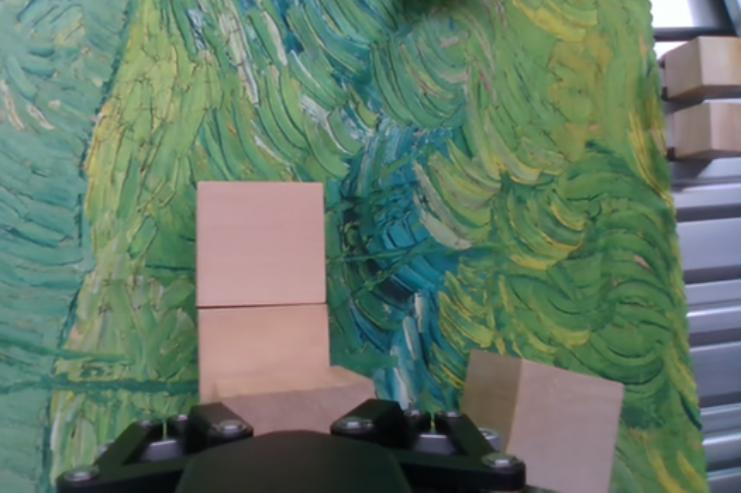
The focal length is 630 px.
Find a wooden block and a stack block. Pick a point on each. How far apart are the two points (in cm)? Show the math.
Wooden block: pixel (259, 340), depth ≈ 30.0 cm
Stack block: pixel (268, 373), depth ≈ 29.9 cm
Difference in the image plane ≈ 1.6 cm
Depth difference = 30.0 - 29.9 = 0.1 cm
Distance = √(difference in the image plane² + depth difference²) = √(1.6² + 0.1²) = 1.6 cm
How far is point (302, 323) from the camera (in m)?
0.304
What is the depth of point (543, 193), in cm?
39.1
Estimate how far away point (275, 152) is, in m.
0.363
